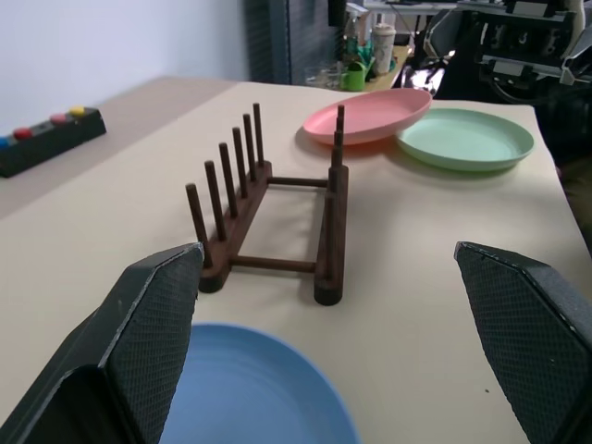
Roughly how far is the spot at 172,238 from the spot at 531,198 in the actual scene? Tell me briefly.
386 mm or so.
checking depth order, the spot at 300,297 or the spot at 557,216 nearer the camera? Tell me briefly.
The spot at 300,297 is in front.
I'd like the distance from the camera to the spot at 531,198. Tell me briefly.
I'd estimate 399 mm.
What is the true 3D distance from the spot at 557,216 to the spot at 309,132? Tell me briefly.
319 mm or so.
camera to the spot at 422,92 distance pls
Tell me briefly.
568 mm from the camera.
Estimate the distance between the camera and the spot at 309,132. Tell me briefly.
Roughly 526 mm.
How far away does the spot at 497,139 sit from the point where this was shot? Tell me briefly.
About 520 mm from the camera.
